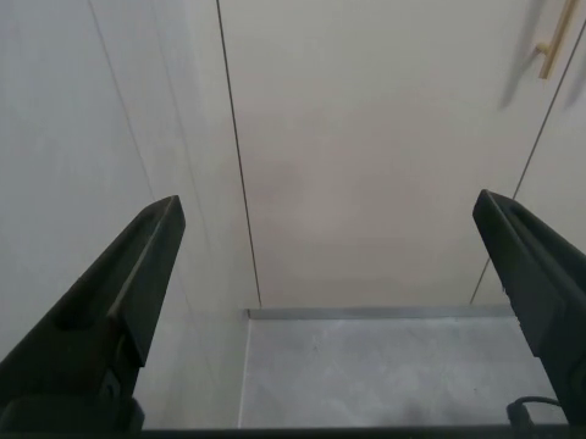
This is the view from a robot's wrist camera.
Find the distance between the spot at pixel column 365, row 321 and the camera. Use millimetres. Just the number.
836

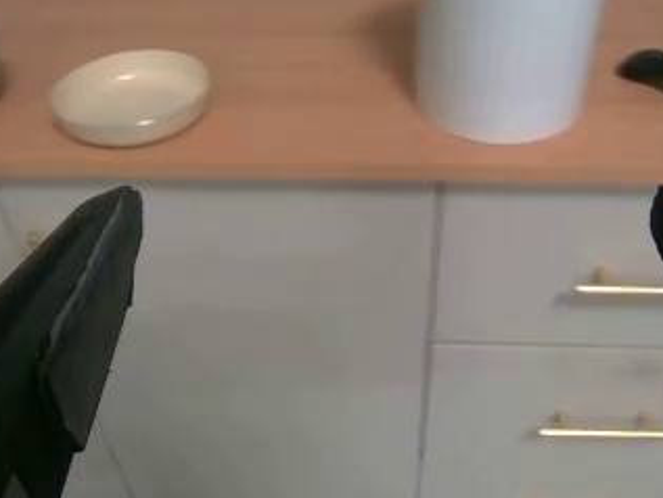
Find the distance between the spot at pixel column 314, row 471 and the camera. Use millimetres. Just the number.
915

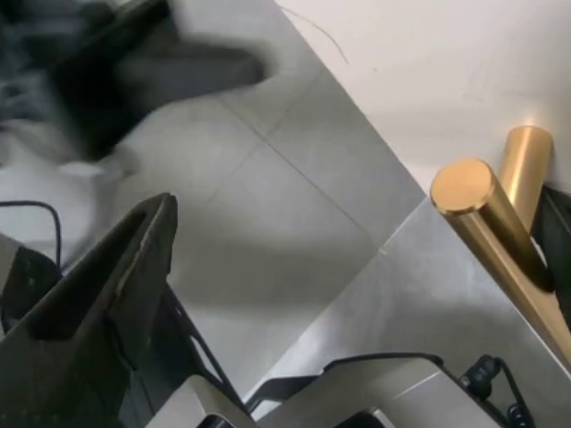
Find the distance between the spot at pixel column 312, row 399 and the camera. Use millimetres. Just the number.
759

